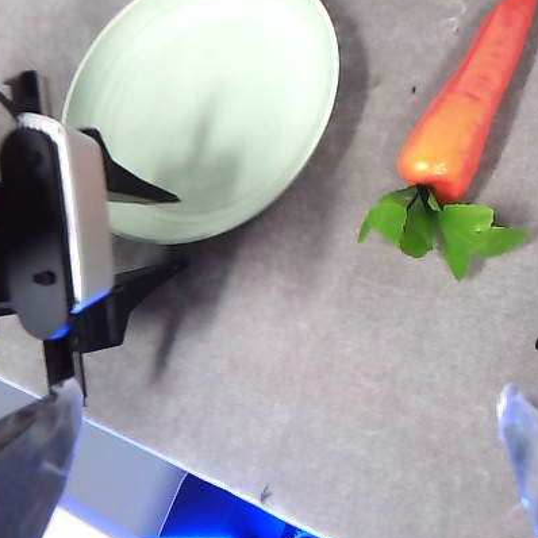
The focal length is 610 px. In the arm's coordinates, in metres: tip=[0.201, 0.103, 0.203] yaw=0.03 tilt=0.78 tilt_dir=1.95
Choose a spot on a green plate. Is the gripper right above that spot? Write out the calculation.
Green plate: pixel (218, 85)
Spot straight below the gripper: (415, 464)
Error right in the picture ≈ -0.118 m
Error up in the picture ≈ 0.249 m
Picture right, in the arm's axes = (cos(yaw), sin(yaw)) = (cos(0.03), sin(0.03)) = (1.000, 0.030)
Picture up, in the arm's axes = (-sin(yaw), cos(yaw)) = (-0.030, 1.000)
Move = error right × picture right + error up × picture up = -0.118 × (1.000, 0.030) + 0.249 × (-0.030, 1.000) = (-0.125, 0.245) m
Goal = tip + move = (0.201, 0.103) + (-0.125, 0.245) = (0.076, 0.348) m
Distance to move = √((-0.125)² + 0.245²) = 0.275 m
Lined up (within 0.02 m)? 0.275 ≥ 0.02, so no
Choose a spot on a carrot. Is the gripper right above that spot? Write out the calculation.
Carrot: pixel (467, 98)
Spot straight below the gripper: (415, 464)
Error right in the picture ≈ 0.042 m
Error up in the picture ≈ 0.182 m
Picture right, in the arm's axes = (cos(yaw), sin(yaw)) = (cos(0.03), sin(0.03)) = (1.000, 0.030)
Picture up, in the arm's axes = (-sin(yaw), cos(yaw)) = (-0.030, 1.000)
Move = error right × picture right + error up × picture up = 0.042 × (1.000, 0.030) + 0.182 × (-0.030, 1.000) = (0.037, 0.183) m
Goal = tip + move = (0.201, 0.103) + (0.037, 0.183) = (0.238, 0.286) m
Distance to move = √(0.037² + 0.183²) = 0.187 m
Lined up (within 0.02 m)? 0.187 ≥ 0.02, so no
